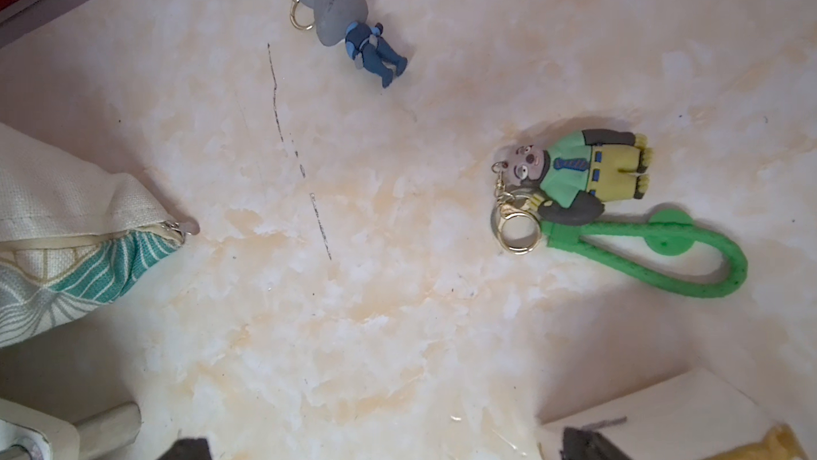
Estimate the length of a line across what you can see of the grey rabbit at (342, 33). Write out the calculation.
Physical span ≈ 3.0 cm
Opposite edges: (325, 45), (366, 17)
Apparent span = √((366 − 325)² + (45 − 17)²) = 50 px
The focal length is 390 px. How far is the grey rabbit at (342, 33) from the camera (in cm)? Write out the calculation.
Depth = focal length × physical span / apparent span = 390 × 3.0 / 50 = 23.4 cm
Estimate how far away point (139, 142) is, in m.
0.292
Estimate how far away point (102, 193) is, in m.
0.248
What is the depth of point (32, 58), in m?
0.327
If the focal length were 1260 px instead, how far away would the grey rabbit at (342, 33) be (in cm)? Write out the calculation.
Depth = focal length × physical span / apparent span = 1260 × 3.0 / 50 = 75.6 cm
